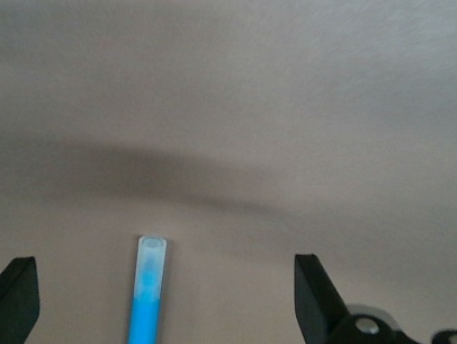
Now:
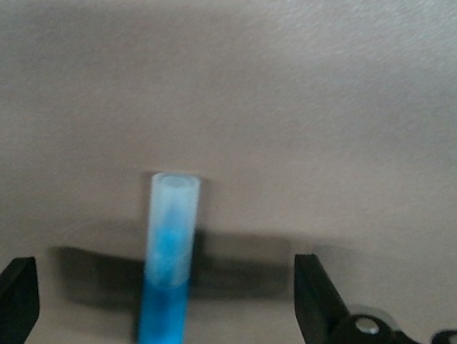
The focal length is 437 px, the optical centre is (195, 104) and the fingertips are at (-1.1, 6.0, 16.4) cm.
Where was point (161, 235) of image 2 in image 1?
[143, 273]
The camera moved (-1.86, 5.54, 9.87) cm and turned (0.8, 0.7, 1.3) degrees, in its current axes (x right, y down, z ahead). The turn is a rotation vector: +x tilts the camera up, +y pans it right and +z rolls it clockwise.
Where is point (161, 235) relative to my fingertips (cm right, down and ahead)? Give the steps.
Match in image 1: (143, 273)
Lens distortion: small
Corrected for the turn = (143, 273) rotated by (-0.8, -0.7, -1.3) degrees = (141, 282)
Shift in y = 282 - 235 = 47 px
Pixels from centre = 282 - 104 = 178 px
Depth = (focal length × move down - pixels from centre × move ahead) / shift = (437 × 5.54 - 178 × 9.87) / 47 = (2420.98 - 1756.86) / 47 = 664.12 / 47 = 14.1 cm
Right of the camera = (x - centre x) × depth / focal length = (161 - 195) × 14.1 / 437 = -1.1 cm
Down from the camera = (y - centre y) × depth / focal length = (235 - 104) × 14.1 / 437 = 4.2 cm
From the fingertips = (right, down, depth) - fingertips = (-1.1, 4.2, 14.1) - (-1.1, 6.0, 16.4) = (0.0, -1.8, -2.3) cm
Between the fingers? no
